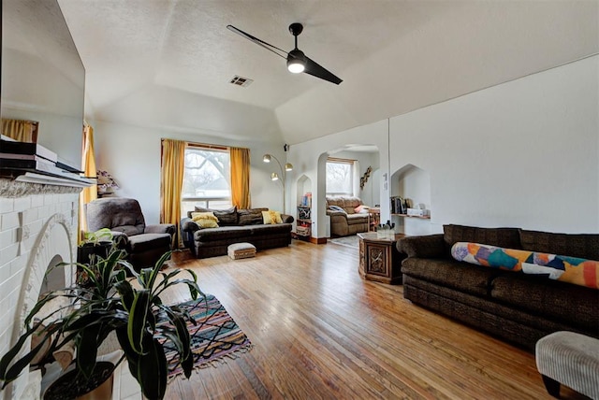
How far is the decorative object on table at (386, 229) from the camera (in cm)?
360.7
